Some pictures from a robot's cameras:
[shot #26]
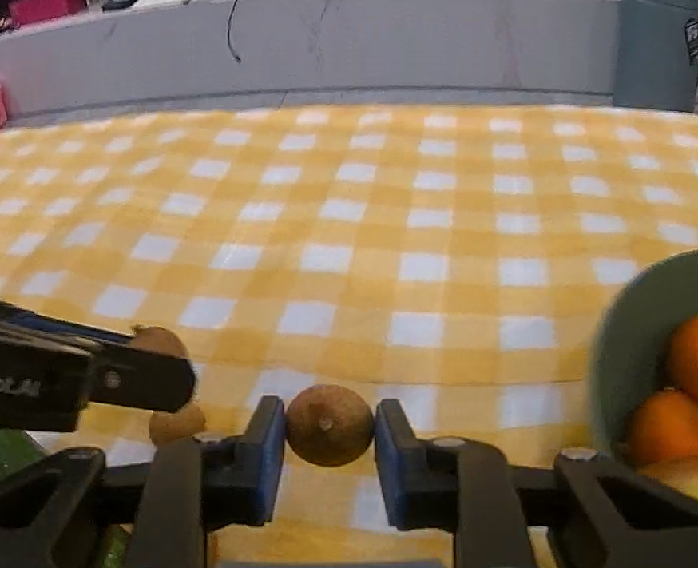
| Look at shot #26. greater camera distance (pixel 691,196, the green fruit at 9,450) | pixel 691,196 |
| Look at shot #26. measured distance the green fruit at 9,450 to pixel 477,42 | 1.66 metres |
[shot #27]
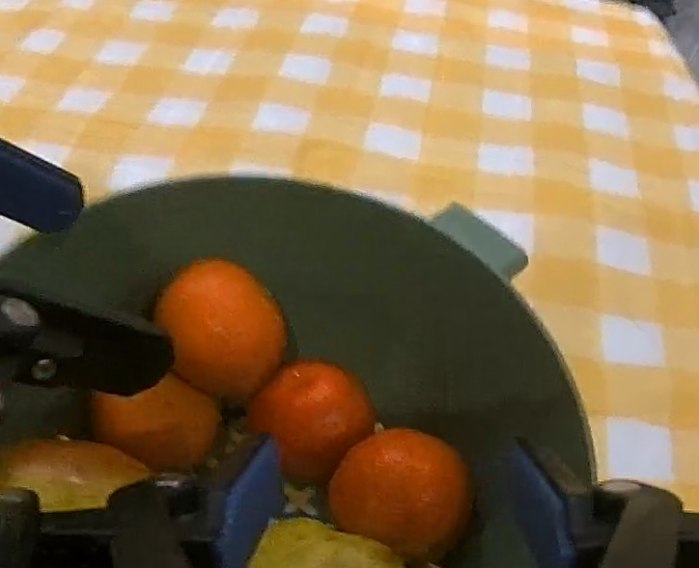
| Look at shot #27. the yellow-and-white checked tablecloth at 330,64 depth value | 0.43 metres |
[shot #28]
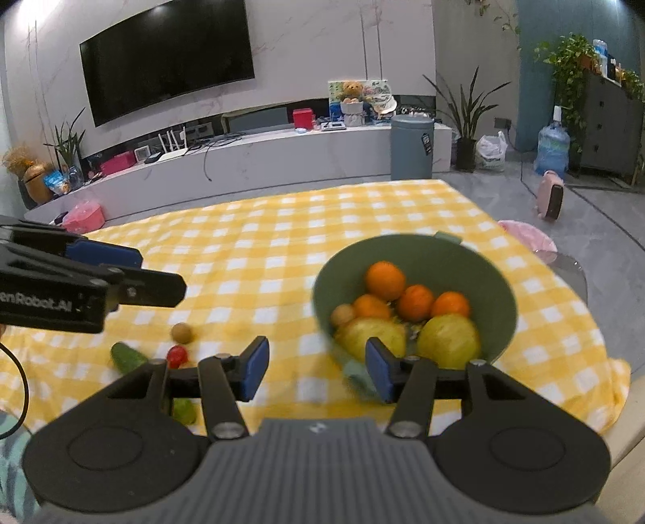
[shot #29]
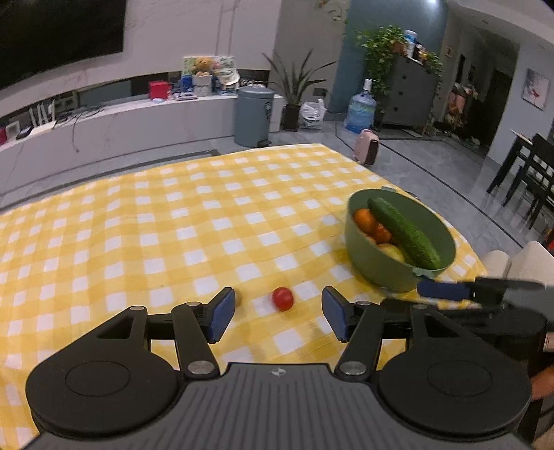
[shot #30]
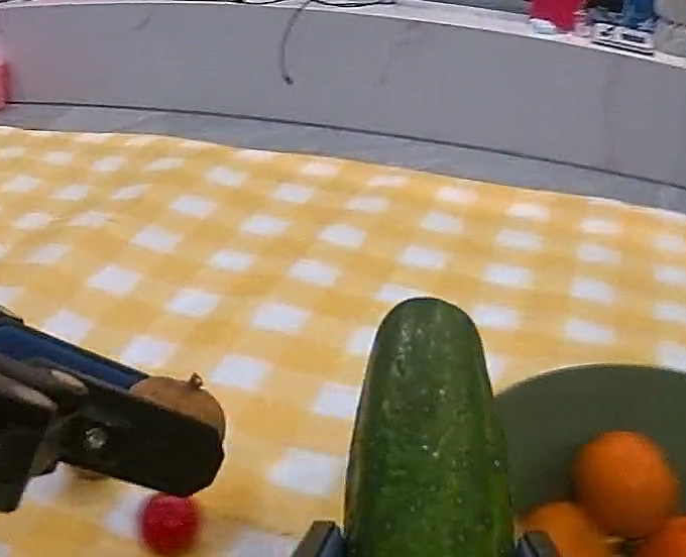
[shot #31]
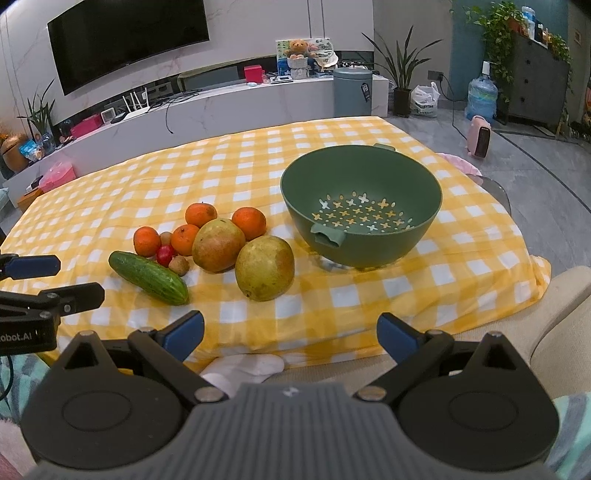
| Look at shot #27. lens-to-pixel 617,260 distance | 0.34 metres |
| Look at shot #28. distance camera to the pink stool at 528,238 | 0.79 metres |
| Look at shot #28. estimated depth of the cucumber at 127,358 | 0.29 metres |
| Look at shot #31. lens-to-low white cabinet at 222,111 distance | 1.65 metres |
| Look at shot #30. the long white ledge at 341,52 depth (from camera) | 1.82 metres |
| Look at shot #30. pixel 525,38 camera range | 1.68 metres |
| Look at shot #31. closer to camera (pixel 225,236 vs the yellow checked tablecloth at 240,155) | pixel 225,236 |
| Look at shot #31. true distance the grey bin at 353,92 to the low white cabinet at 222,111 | 0.86 metres |
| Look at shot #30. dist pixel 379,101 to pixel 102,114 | 0.80 metres |
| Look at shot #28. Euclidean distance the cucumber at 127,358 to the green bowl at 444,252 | 0.39 metres |
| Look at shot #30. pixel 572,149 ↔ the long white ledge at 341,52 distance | 0.61 metres |
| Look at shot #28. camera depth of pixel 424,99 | 1.77 metres |
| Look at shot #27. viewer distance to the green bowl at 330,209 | 0.24 metres |
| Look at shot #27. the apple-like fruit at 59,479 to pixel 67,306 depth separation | 0.05 metres |
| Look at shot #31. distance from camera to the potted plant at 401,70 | 1.64 metres |
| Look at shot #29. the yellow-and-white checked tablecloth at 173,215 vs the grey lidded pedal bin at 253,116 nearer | the yellow-and-white checked tablecloth |
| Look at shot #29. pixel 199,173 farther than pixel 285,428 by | 0.51 metres |
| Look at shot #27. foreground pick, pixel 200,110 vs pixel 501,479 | pixel 501,479 |
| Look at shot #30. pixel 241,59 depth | 1.88 metres |
